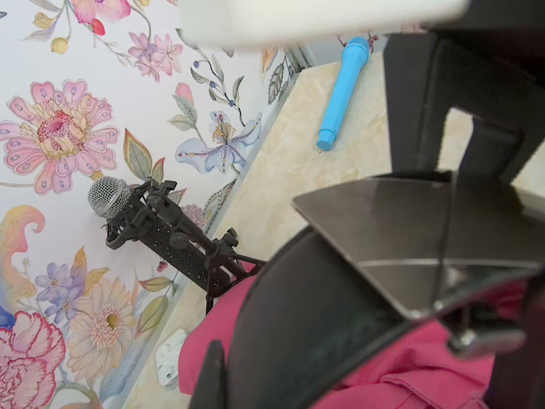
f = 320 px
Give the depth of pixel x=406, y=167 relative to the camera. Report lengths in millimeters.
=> about 106 millimeters
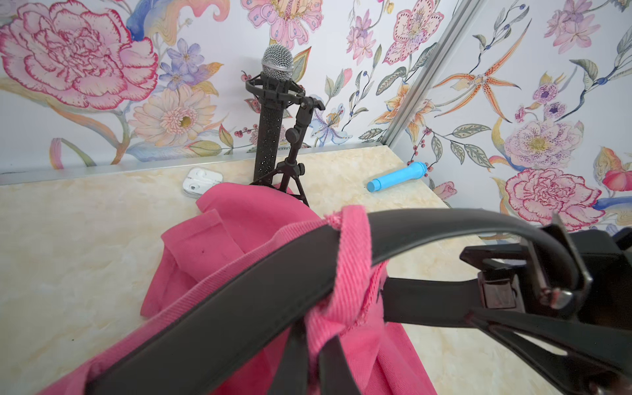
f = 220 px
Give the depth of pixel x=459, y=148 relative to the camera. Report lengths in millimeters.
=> about 649 millimeters
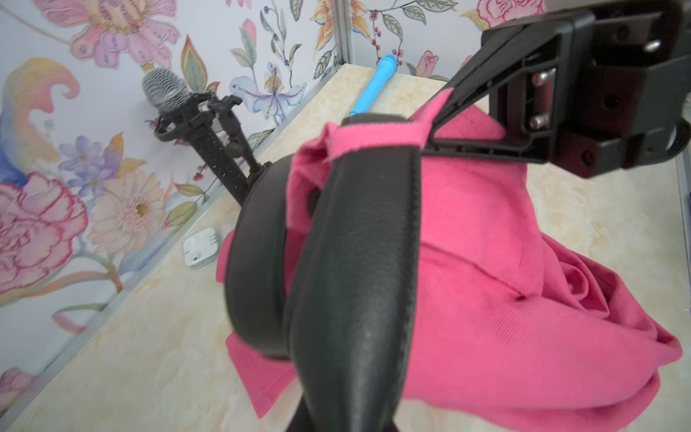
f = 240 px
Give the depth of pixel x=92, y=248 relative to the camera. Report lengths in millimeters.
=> about 370 millimeters
